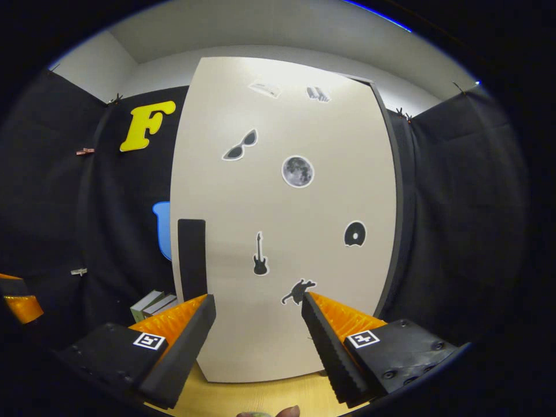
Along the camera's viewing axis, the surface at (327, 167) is 240mm out.
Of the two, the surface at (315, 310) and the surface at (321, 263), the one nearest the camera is the surface at (315, 310).
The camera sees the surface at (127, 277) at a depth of 521mm.
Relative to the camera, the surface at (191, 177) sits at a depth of 198mm.
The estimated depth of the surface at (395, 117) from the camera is 837mm.
